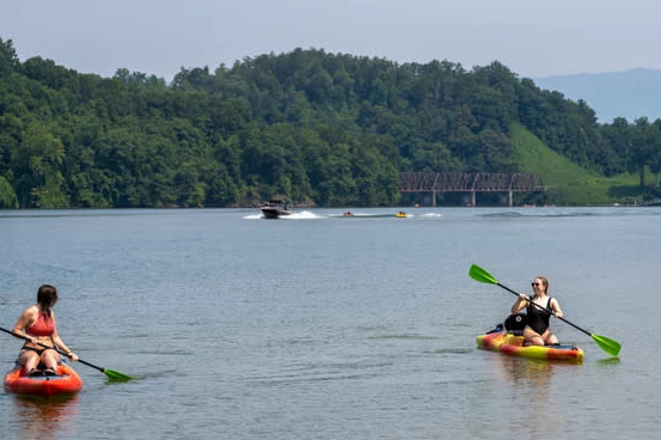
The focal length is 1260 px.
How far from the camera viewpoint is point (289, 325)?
143 feet

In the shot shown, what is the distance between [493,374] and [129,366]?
9.46 meters

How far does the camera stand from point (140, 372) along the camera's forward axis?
31863 mm

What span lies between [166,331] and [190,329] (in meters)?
1.09

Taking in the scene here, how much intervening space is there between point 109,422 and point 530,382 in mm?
10360

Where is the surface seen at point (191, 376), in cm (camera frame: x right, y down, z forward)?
(-343, 386, 3122)

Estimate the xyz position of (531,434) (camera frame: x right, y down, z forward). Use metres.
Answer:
(3.71, 3.96, 23.28)

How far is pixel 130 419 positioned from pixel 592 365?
1323cm

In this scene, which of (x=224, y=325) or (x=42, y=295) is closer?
(x=42, y=295)

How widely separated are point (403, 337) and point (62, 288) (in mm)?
26797

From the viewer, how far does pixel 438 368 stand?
106ft

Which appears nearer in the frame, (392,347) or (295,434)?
(295,434)

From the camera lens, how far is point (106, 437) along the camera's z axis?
23269mm

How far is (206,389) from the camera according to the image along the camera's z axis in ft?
95.4

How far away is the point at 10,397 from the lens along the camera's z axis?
27.6 m

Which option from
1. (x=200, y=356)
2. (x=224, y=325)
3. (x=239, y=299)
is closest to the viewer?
(x=200, y=356)

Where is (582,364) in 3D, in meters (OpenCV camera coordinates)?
(6.59, 3.76, 32.94)

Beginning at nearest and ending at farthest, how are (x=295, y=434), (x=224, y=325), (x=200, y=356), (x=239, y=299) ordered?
(x=295, y=434), (x=200, y=356), (x=224, y=325), (x=239, y=299)

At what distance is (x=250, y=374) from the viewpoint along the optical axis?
31.4 meters

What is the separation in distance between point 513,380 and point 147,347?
39.5ft

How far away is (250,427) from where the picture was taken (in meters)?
24.1

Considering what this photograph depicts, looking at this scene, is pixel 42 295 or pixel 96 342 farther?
pixel 96 342

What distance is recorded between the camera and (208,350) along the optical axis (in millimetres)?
36222
